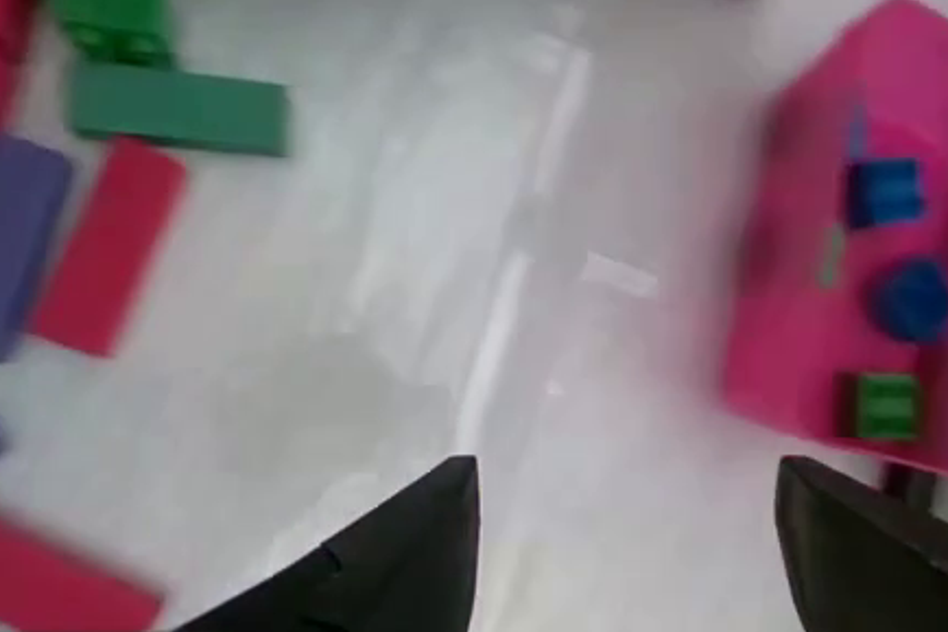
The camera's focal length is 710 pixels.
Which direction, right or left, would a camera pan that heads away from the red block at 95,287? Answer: right
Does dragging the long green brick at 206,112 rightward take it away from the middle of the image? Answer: no
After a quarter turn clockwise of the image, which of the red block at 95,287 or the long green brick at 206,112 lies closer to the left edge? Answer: the red block
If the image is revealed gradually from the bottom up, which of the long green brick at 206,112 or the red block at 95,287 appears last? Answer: the long green brick
